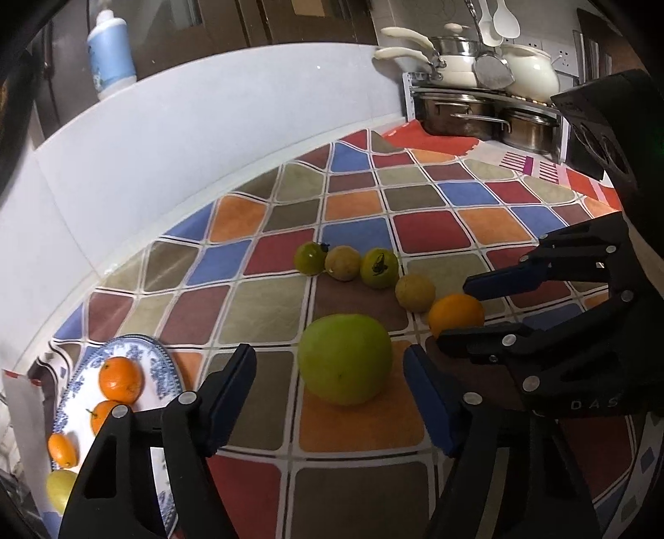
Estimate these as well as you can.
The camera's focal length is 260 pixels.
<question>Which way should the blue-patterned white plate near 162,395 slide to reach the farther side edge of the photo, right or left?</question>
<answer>right</answer>
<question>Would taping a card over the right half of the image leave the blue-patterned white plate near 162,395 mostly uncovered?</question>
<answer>yes</answer>
